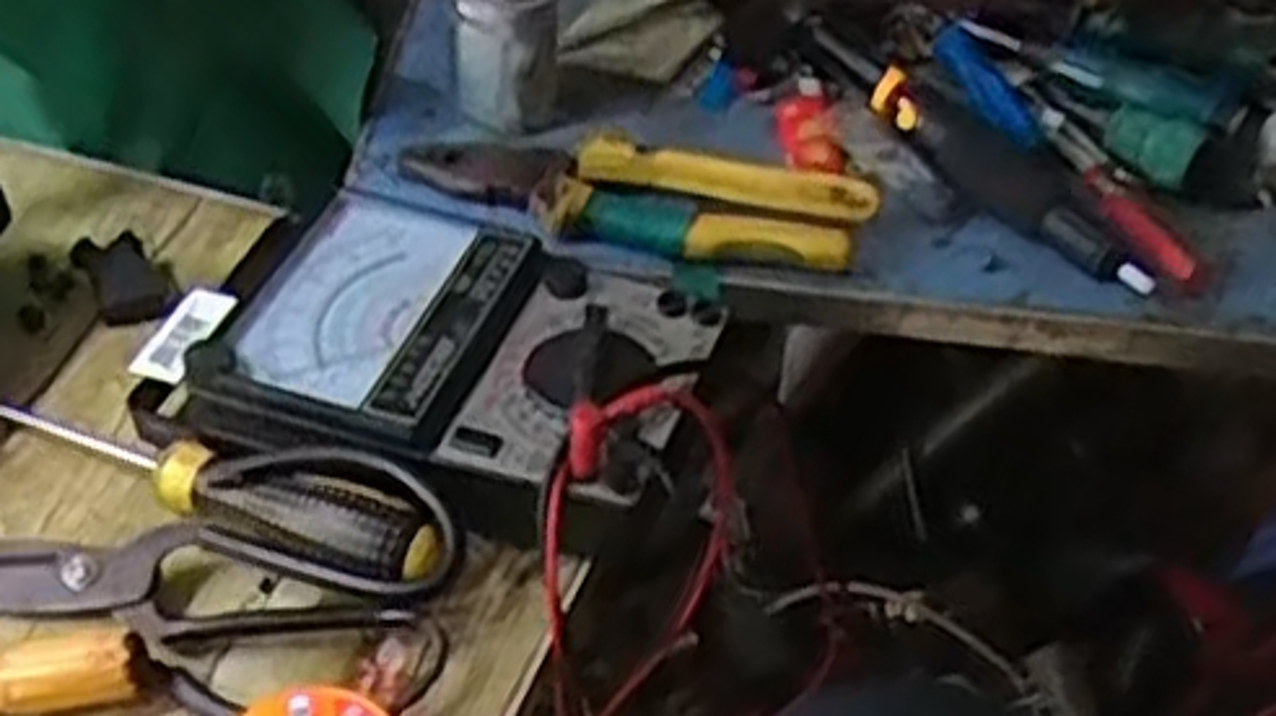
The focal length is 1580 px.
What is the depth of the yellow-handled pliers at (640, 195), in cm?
66.3
